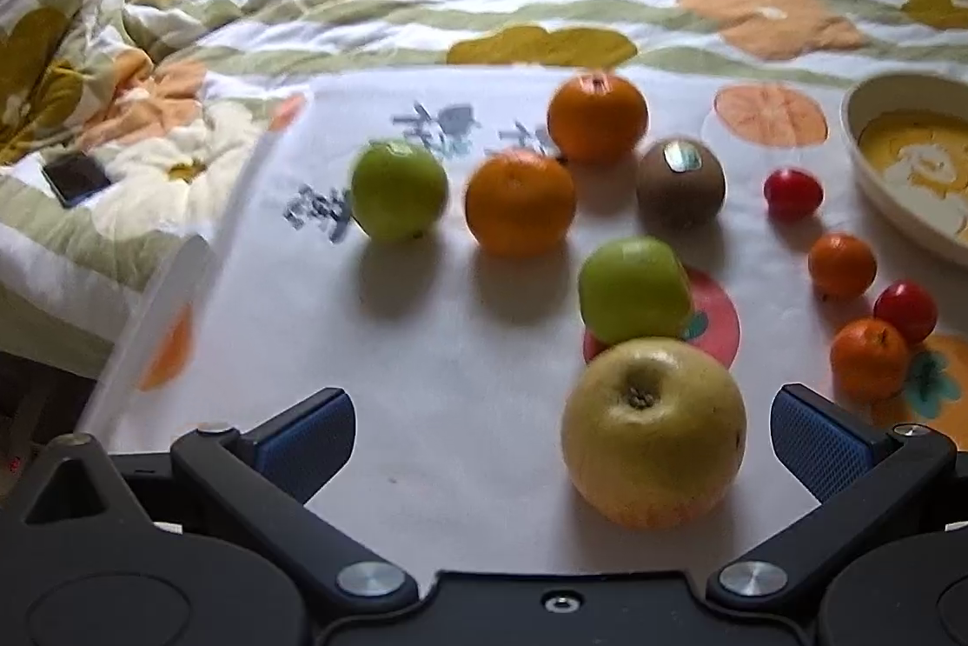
**Which way along the image's horizontal axis does the yellow apple near <653, 432> need to go to meet the phone near <76, 178>? Reply with left or right.**
Left.

**Does the phone near <76, 178> lie farther from the camera than the kiwi near <679, 183>, or closer to it?**
Farther.

**The kiwi near <679, 183> won't move. To reach it, does the yellow apple near <653, 432> go up or down in the image?**
Up.

